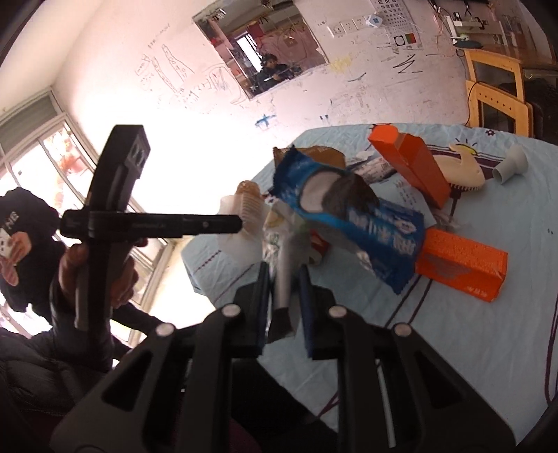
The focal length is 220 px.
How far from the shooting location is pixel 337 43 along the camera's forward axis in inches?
38.21

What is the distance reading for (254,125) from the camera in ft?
4.60

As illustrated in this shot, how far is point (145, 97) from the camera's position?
47.56 inches

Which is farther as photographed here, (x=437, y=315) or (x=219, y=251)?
(x=219, y=251)

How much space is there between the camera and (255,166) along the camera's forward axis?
1.62 meters

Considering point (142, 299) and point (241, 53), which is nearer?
point (241, 53)

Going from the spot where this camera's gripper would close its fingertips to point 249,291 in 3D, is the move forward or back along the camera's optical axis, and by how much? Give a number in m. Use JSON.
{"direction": "back", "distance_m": 0.037}

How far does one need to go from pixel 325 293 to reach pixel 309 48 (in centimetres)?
144.9

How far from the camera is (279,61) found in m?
1.09

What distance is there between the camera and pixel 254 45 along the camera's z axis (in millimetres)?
1016

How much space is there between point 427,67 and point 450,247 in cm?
161.7

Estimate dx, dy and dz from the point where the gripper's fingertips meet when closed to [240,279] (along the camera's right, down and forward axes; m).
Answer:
(-0.050, 0.032, 0.109)

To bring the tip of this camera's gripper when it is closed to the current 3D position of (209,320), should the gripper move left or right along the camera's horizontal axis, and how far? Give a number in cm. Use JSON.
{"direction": "left", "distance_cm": 2.9}

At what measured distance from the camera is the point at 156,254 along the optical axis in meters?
2.04

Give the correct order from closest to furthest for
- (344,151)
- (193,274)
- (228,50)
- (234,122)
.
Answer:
1. (193,274)
2. (344,151)
3. (228,50)
4. (234,122)

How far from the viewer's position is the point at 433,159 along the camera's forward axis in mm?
120

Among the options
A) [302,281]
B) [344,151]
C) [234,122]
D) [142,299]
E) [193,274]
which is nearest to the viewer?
[302,281]

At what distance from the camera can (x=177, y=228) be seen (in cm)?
16.0

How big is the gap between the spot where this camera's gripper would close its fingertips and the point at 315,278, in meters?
0.07

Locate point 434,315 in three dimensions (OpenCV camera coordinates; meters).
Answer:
(0.108, 0.068, 0.114)

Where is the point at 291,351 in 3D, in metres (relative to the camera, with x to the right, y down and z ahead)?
(0.007, 0.105, 0.150)

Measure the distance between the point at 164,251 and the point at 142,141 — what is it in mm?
2310

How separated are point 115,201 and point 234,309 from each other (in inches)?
6.13

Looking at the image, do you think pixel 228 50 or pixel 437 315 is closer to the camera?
pixel 437 315

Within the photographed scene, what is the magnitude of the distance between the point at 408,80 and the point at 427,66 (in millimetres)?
214

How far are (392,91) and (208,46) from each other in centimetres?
127.6

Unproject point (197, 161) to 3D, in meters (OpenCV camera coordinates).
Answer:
(-0.686, -0.471, 1.589)
